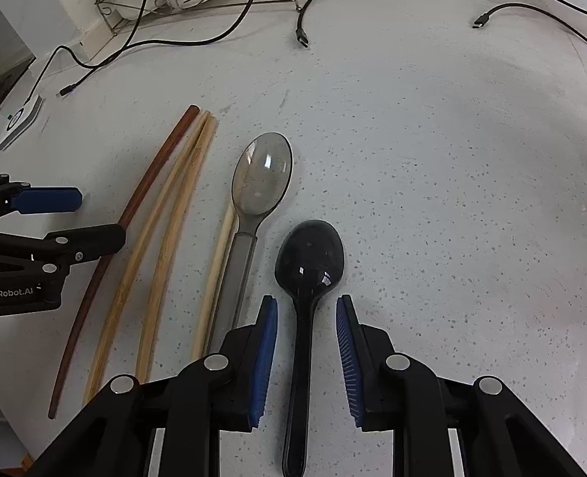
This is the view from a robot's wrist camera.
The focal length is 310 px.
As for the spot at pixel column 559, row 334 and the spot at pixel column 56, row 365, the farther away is the spot at pixel column 56, row 365.
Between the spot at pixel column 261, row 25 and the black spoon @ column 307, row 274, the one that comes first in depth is the black spoon @ column 307, row 274.
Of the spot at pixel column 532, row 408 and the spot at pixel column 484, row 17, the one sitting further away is the spot at pixel column 484, row 17.
